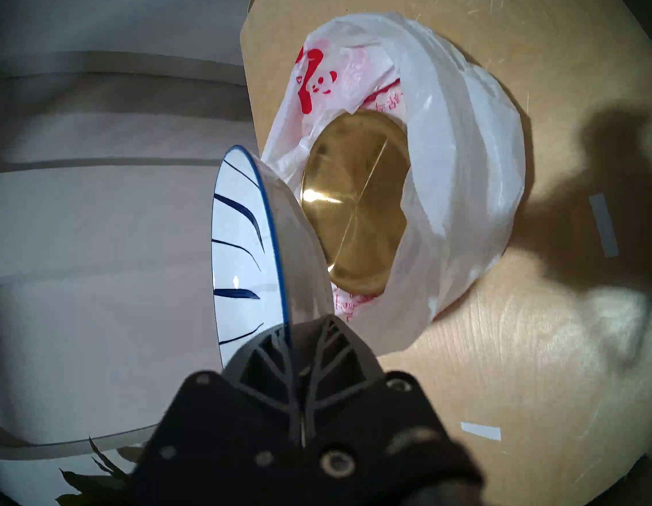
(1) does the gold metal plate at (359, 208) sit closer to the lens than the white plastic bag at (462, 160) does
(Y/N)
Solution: N
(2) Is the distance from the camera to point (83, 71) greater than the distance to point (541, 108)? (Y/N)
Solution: Y
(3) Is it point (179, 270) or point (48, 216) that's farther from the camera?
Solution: point (179, 270)
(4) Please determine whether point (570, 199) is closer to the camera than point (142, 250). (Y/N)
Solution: Y
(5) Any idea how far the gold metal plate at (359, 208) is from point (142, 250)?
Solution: 126.3 centimeters
